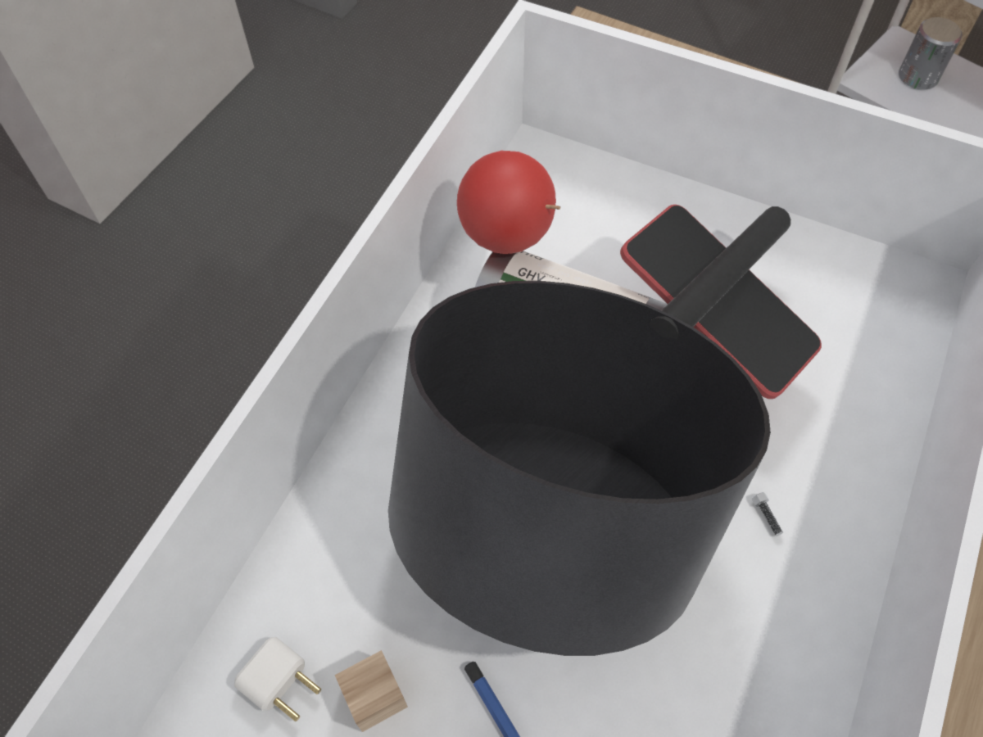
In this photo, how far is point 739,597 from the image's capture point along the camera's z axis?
1.919ft

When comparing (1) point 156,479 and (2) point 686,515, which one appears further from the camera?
(1) point 156,479

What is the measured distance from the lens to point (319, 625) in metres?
0.578

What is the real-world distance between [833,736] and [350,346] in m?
0.388

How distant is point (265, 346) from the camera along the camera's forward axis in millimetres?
1764

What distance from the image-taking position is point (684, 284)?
62.1 cm

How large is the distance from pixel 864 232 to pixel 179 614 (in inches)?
22.65

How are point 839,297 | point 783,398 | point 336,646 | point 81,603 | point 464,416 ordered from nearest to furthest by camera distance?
point 336,646
point 464,416
point 783,398
point 839,297
point 81,603

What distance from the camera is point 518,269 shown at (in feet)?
2.086

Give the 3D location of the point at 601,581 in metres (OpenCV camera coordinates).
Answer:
(0.054, 0.105, 0.452)

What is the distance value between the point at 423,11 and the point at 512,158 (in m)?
1.828

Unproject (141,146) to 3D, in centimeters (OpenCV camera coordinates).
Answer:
(-73.9, -46.7, 193.3)

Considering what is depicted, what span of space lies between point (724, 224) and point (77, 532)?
4.226 ft

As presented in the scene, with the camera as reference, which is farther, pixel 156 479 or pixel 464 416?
pixel 156 479

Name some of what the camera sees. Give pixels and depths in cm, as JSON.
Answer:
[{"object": "bolt", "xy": [767, 512], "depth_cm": 60.7}, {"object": "plug", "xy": [273, 676], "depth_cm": 54.5}]

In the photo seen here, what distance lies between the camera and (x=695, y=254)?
0.636m

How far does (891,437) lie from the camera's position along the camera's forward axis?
642mm

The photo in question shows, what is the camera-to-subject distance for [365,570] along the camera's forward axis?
0.596m
